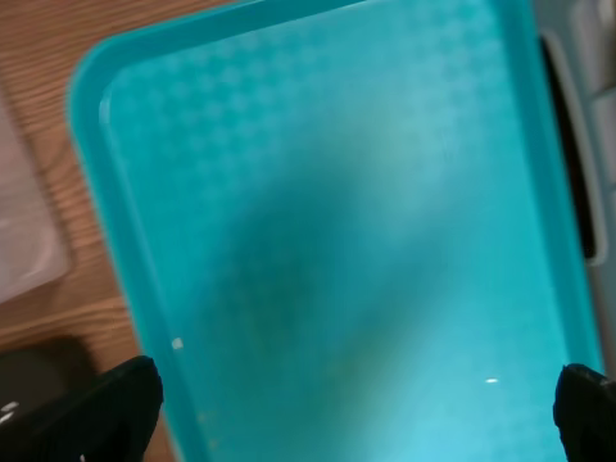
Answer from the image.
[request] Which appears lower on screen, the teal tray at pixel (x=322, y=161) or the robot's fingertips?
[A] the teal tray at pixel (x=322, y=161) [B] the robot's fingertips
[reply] B
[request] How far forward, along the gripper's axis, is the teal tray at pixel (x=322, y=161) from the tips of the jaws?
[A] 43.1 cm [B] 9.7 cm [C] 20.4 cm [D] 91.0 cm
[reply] C
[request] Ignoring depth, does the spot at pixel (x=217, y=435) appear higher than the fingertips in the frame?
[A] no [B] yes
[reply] A
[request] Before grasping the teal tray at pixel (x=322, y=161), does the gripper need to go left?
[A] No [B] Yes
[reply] B
